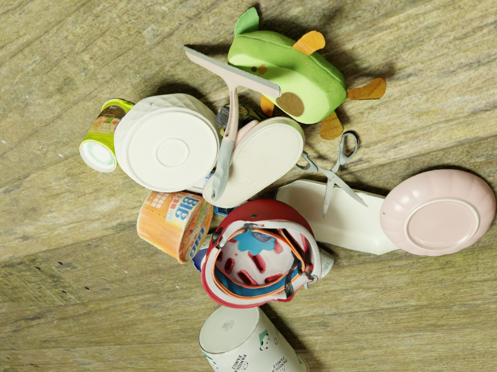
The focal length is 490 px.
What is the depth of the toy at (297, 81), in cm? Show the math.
Opposite edges: (234, 29), (385, 92)
Physical size: about 25.5 cm
Size in pixels = sqrt((385 - 234)^2 + (92 - 29)^2) = 164 px
Distance from the camera = focal length * physical size / size in pixels = 490 * 25.5 / 164 = 76.2 cm
